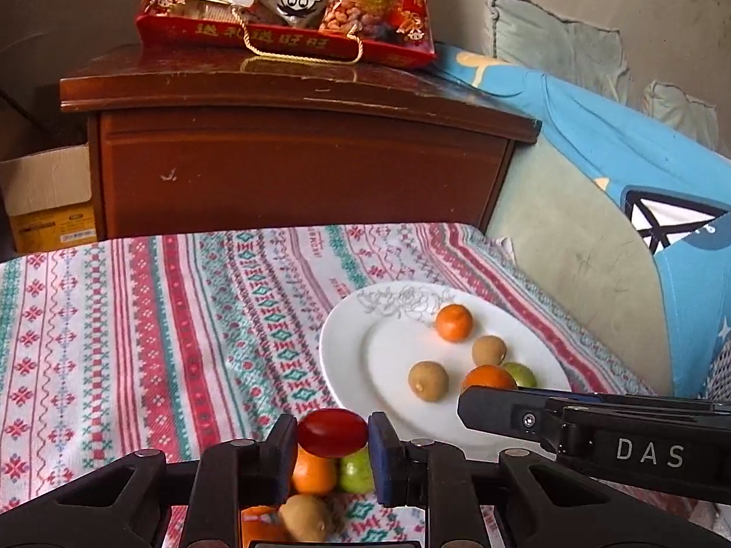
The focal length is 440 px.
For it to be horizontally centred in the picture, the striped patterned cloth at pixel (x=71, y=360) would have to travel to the right.
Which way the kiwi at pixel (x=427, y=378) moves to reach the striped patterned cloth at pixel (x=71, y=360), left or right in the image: left.
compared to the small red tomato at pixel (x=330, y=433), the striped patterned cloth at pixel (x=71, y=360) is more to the left in this shot.
